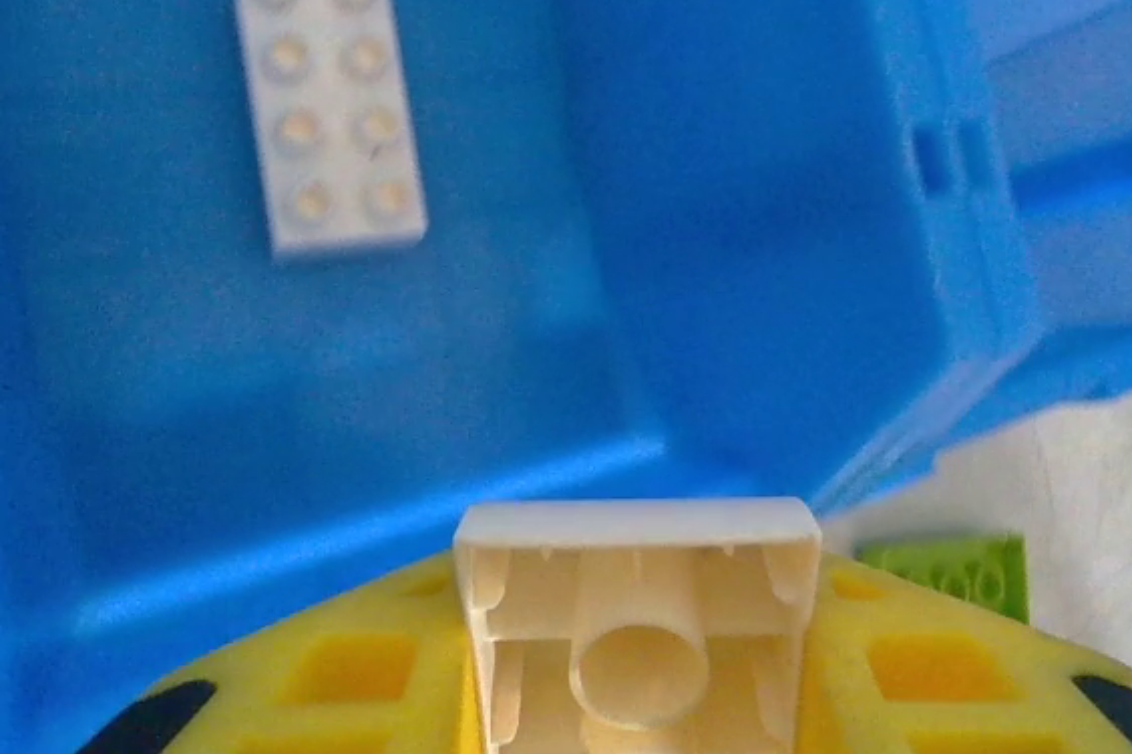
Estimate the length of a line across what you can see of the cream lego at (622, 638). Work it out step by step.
Actual span ≈ 3.1 cm
Edges: (471, 638), (803, 638)
Span in the image = 803 - 471 = 332 px
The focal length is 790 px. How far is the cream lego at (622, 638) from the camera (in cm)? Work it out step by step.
Depth = focal length * actual span / span in the image = 790 * 3.1 / 332 = 7.4 cm
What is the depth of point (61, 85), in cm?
16.4
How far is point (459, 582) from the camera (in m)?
0.073
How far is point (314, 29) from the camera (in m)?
0.169
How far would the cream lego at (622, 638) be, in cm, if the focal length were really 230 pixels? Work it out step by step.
Depth = focal length * actual span / span in the image = 230 * 3.1 / 332 = 2.1 cm
